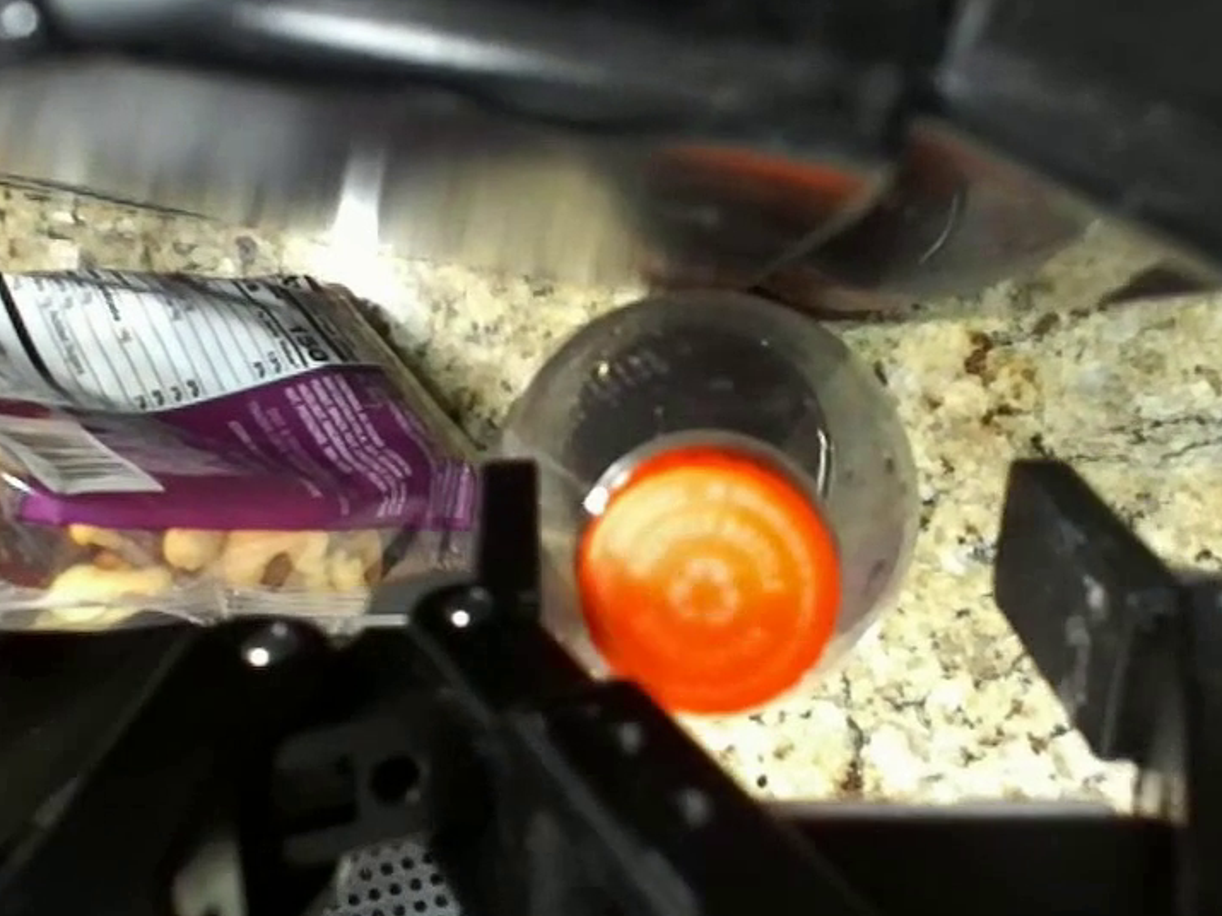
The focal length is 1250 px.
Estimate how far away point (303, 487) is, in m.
0.268
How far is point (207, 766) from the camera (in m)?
0.098
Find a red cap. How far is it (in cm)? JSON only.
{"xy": [705, 542], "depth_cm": 13.8}
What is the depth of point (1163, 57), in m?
0.065
